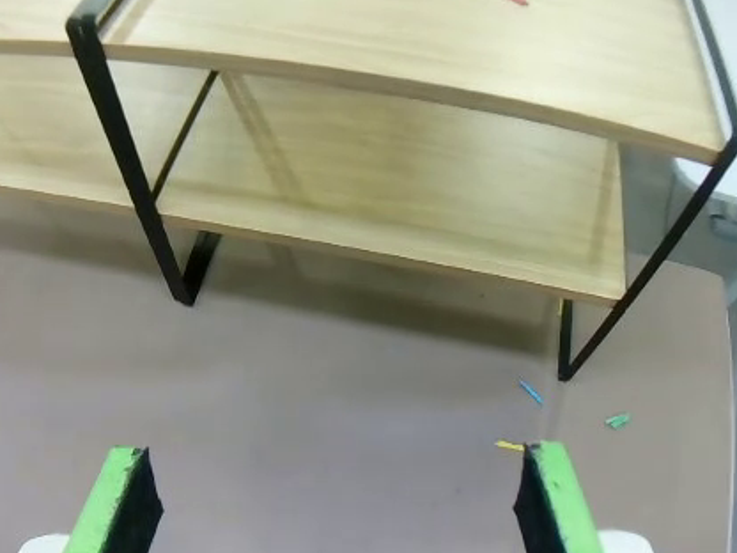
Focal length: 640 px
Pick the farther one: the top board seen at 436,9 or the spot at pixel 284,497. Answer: The spot at pixel 284,497
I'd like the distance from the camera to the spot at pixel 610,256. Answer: 51.5 centimetres
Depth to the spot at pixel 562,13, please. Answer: 39.7 centimetres
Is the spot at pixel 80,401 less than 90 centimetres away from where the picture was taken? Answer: Yes
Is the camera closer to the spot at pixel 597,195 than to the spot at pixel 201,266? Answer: Yes
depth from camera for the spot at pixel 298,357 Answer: 62.8 centimetres
